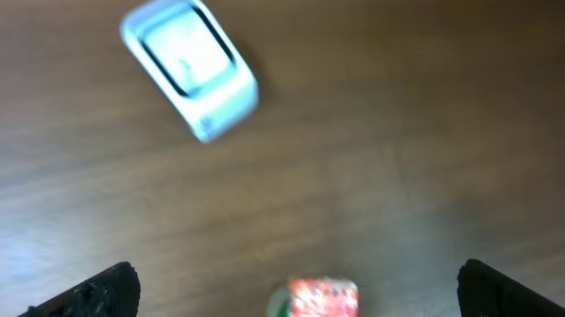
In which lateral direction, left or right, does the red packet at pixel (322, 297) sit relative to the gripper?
right
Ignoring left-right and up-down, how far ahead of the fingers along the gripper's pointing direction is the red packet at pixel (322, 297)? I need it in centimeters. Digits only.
10.5
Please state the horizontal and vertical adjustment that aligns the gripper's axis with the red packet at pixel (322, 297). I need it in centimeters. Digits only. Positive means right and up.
1.9, -12.8
